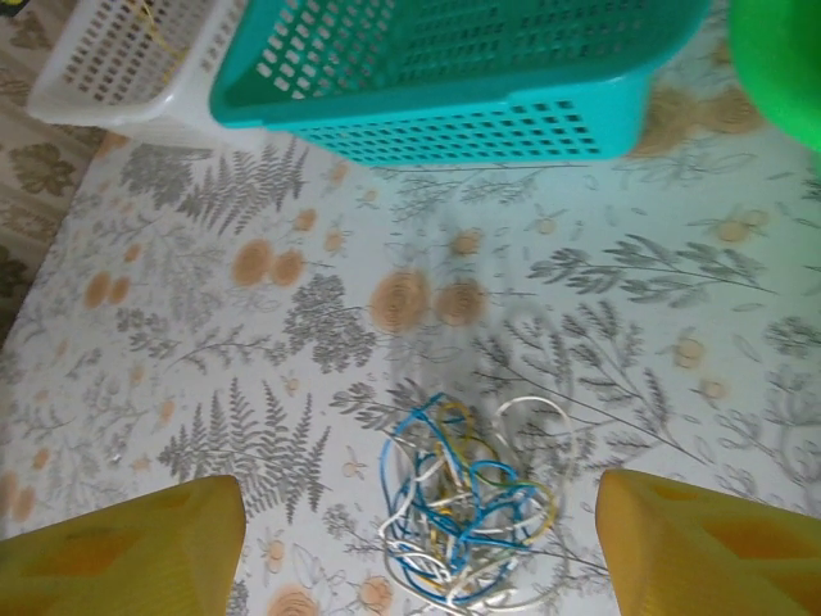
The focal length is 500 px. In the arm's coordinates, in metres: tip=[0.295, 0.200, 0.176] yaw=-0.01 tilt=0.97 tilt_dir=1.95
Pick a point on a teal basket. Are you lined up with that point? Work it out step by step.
Teal basket: pixel (357, 51)
Going straight down, the gripper lands at: (593, 518)
Error right in the picture ~ -0.107 m
Error up in the picture ~ 0.317 m
Picture right, in the arm's axes = (cos(yaw), sin(yaw)) = (cos(-0.01), sin(-0.01)) = (1.000, -0.010)
Picture up, in the arm's axes = (-sin(yaw), cos(yaw)) = (0.010, 1.000)
Move = error right * picture right + error up * picture up = -0.107 * (1.000, -0.010) + 0.317 * (0.010, 1.000) = (-0.104, 0.318) m
New position = tip + move = (0.295, 0.200) + (-0.104, 0.318) = (0.191, 0.518) m
Length of the move = sqrt((-0.104)**2 + 0.318**2) = 0.335 m
Lined up (within 0.02 m)? 0.335 >= 0.02, so no
